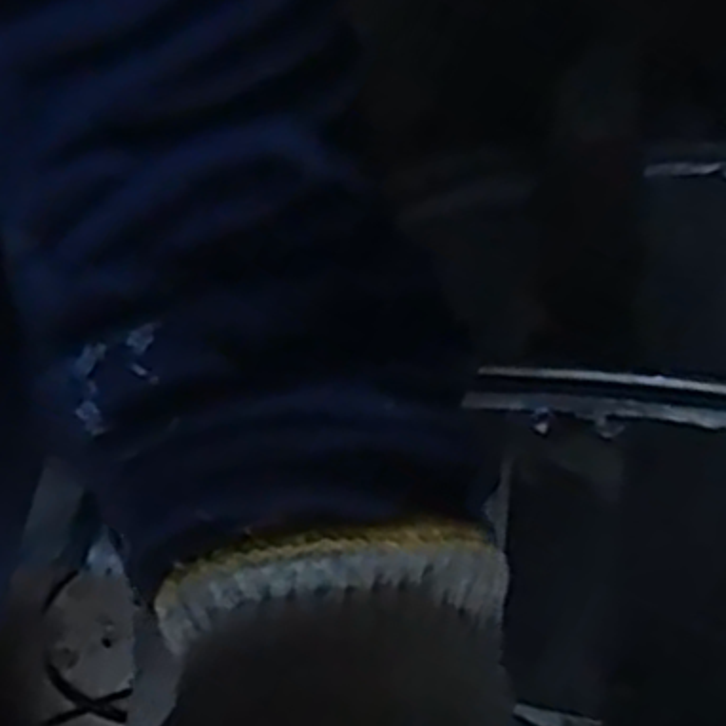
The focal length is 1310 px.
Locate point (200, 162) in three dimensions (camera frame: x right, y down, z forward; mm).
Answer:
(-31, -38, 245)

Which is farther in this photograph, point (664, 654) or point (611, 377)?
point (664, 654)

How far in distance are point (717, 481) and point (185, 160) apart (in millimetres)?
250

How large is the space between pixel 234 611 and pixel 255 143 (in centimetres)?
8.7

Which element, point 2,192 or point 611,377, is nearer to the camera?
point 2,192

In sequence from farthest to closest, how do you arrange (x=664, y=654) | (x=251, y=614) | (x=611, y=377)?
1. (x=664, y=654)
2. (x=611, y=377)
3. (x=251, y=614)

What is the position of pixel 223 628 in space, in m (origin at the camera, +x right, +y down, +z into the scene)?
(-0.025, 0.048, 0.236)

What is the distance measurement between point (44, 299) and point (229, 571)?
2.62 inches

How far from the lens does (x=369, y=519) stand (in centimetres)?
23.7

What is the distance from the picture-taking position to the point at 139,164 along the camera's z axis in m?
0.25

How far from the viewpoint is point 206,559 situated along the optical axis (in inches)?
9.33

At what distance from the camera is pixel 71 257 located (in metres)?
0.25

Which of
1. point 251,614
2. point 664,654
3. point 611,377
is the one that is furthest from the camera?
point 664,654

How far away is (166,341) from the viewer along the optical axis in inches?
9.43

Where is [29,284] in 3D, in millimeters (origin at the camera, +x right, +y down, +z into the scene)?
(-66, -16, 256)

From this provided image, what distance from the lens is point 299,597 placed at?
23.3cm

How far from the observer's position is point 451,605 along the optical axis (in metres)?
0.24

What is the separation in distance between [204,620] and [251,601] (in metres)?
0.01

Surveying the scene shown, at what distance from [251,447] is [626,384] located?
0.366 ft

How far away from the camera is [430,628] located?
24.3 centimetres

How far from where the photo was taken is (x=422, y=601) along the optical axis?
0.791 feet

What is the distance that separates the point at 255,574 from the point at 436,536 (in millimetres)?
34

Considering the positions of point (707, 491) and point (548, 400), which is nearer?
point (548, 400)
